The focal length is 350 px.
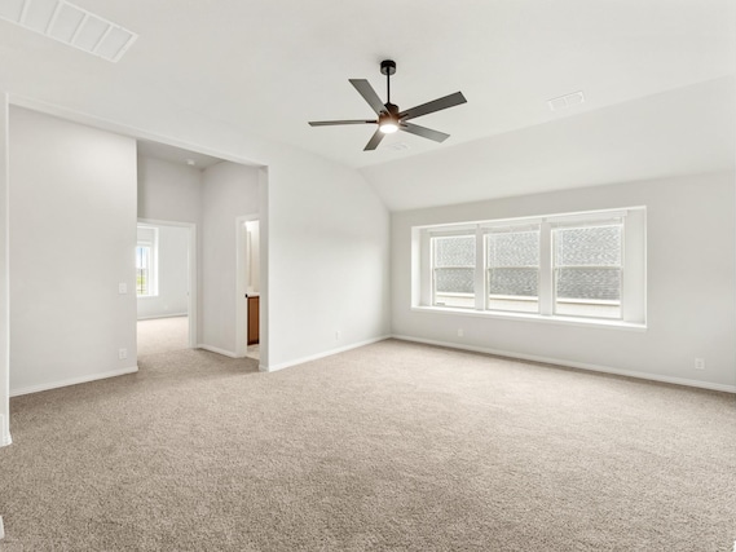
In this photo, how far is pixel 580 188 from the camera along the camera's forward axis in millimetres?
4731

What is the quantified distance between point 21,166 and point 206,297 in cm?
291

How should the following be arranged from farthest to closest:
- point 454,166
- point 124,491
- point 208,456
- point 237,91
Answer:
point 454,166
point 237,91
point 208,456
point 124,491

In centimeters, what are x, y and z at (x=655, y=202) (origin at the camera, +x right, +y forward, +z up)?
(354, 416, 91)

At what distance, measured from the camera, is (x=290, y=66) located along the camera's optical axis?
3.00m

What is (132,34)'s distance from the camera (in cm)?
264

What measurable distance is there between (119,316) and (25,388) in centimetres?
112

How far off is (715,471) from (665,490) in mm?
552

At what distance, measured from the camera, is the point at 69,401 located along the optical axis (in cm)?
376

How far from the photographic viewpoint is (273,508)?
6.75ft

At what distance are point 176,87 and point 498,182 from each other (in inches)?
163

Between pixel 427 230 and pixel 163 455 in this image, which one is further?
pixel 427 230

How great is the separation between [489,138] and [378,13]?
2586mm

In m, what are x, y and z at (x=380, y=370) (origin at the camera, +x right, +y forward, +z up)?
(0.19, 4.75, -1.27)

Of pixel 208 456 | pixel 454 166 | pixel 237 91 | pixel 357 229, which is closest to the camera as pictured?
pixel 208 456

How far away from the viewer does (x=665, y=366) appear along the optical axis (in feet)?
13.5

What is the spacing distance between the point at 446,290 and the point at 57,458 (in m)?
5.50

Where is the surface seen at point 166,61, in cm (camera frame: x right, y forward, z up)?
(-165, 299, 176)

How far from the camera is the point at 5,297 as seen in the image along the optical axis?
2.84 meters

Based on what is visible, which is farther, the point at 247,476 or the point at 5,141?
the point at 5,141

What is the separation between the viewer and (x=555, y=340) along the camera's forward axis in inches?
196

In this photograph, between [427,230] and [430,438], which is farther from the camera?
[427,230]

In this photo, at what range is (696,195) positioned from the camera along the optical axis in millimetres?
3884
